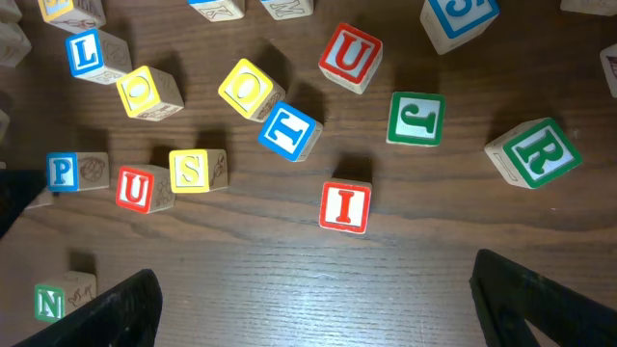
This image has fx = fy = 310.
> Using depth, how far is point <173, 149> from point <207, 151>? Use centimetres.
5.6
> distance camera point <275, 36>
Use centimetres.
23.0
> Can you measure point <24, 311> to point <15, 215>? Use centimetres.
13.0
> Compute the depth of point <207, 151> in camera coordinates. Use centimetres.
21.6
